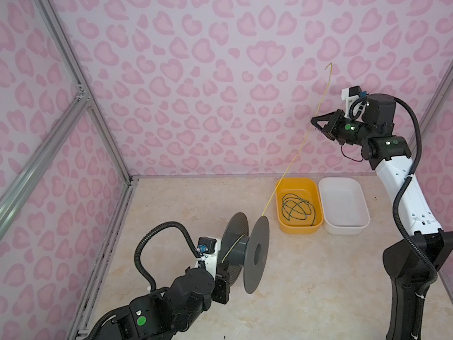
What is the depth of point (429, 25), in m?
0.828
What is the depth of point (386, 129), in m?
0.657
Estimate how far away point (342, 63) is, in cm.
91.0
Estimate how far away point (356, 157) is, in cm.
120.1
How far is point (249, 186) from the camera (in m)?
1.206
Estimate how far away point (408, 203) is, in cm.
57.0
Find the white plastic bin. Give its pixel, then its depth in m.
(342, 197), 1.186 m
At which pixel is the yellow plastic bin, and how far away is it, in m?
(299, 209), 1.118 m
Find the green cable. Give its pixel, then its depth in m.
(294, 206), 1.108 m
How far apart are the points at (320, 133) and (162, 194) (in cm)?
69.0
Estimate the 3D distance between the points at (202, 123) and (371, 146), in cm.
64.4
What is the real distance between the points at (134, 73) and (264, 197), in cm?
64.4
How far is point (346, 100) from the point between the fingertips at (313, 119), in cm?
10.6
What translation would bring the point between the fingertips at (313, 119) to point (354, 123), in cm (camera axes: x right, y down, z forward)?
8.2, 4.0, -10.3
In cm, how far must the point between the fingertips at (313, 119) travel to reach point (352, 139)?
15.0
